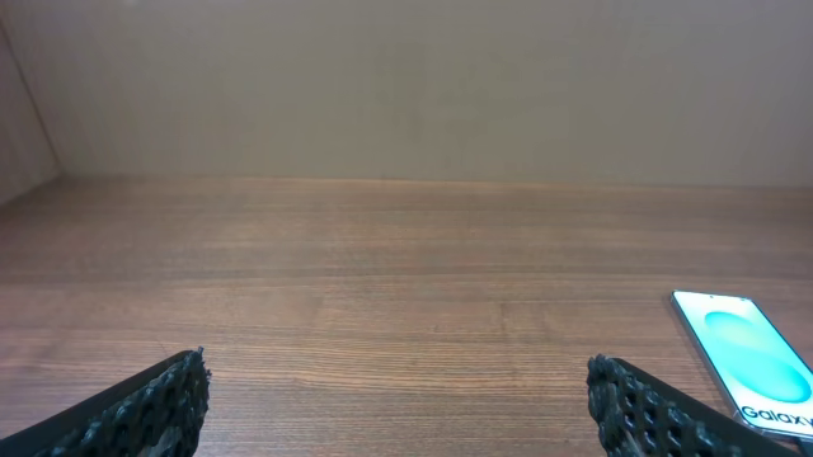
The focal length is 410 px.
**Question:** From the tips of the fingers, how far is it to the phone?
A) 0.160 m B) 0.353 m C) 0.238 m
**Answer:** B

